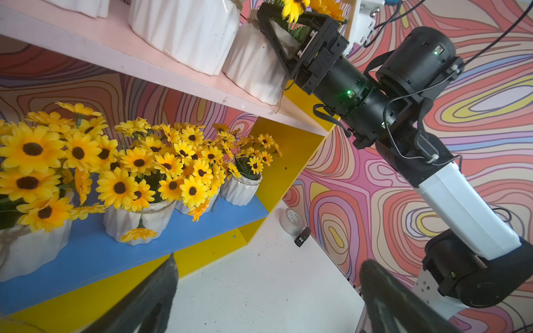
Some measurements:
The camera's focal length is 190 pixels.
Question: Distance of the blue board located at (93,257) from the gripper fingertips?
[1] 22.4 in
[2] 15.9 in
[3] 11.3 in
Answer: [3] 11.3 in

Question: Distance of the white ribbed sunflower pot located at (191,29) from the gripper fingertips?
[1] 7.3 in
[2] 5.2 in
[3] 10.3 in
[4] 14.5 in
Answer: [1] 7.3 in

